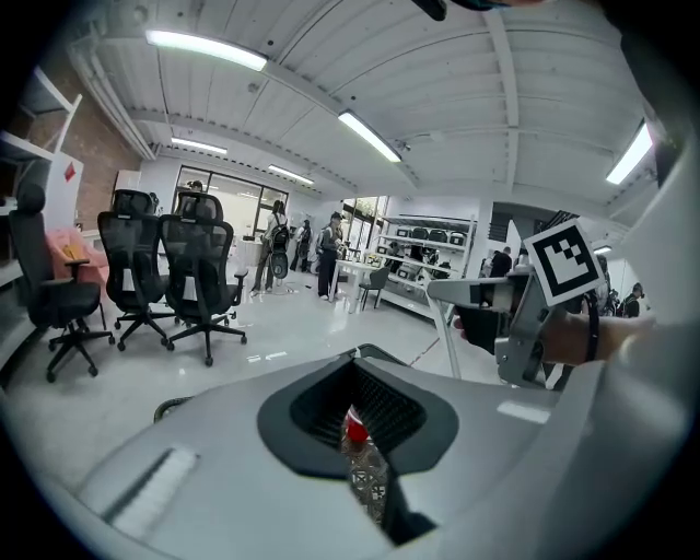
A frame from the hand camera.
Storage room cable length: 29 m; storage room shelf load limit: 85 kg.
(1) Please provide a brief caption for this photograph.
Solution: Wide-angle robotic gripper view of a workshop
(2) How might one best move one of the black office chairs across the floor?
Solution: Roll it on its casters
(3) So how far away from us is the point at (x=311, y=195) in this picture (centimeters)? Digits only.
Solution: 491
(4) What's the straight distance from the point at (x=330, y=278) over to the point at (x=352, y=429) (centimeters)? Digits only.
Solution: 289
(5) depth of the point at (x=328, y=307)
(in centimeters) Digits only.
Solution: 263
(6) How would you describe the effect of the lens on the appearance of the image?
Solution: The fisheye lens visibly curves straight lines and leaves the corners of the image dark.
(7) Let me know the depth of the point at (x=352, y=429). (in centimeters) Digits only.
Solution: 23
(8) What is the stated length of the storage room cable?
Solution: 29 m
